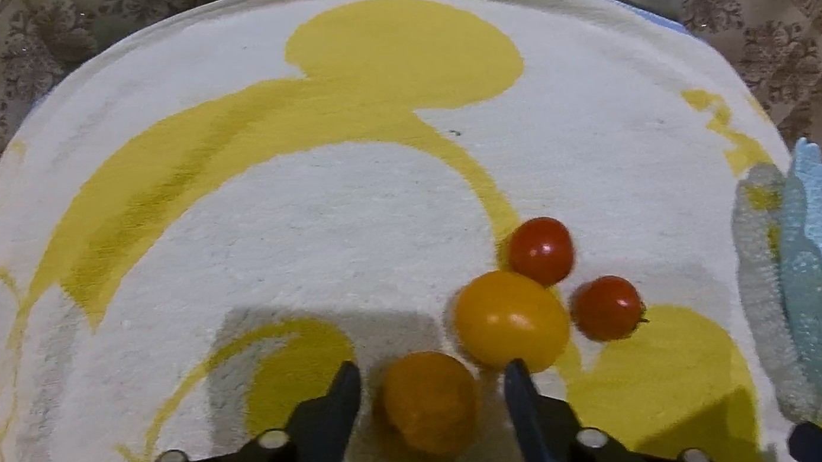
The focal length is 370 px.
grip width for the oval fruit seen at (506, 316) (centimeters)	4.1
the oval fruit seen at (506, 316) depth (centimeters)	11.6
